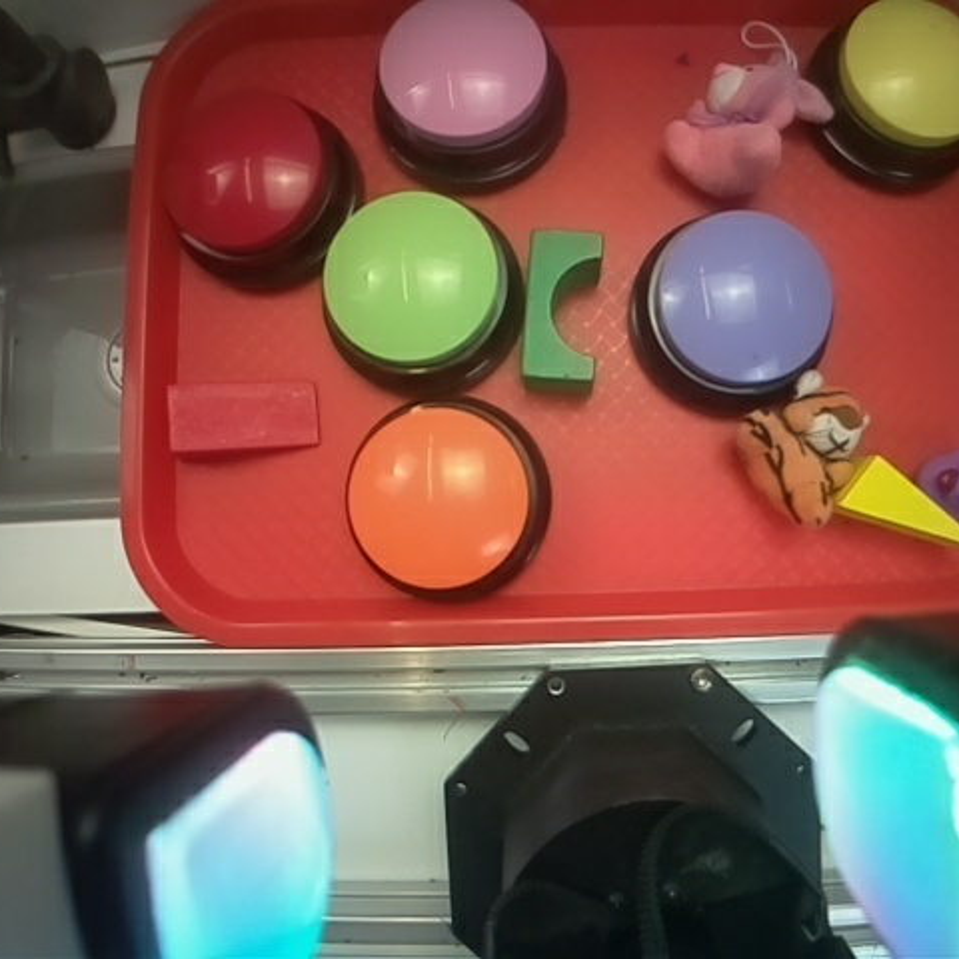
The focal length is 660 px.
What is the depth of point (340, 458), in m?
0.303
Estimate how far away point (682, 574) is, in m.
0.299
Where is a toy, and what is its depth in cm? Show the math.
Location: (726, 144)
Opposite edges: (686, 175), (796, 62)
Span in the image = sqrt((796 - 686)**2 + (175 - 62)**2) = 158 px
True span ~ 7.0 cm
Distance from the camera = focal length * true span / span in the image = 660 * 7.0 / 158 = 29.2 cm
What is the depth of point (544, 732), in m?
0.271
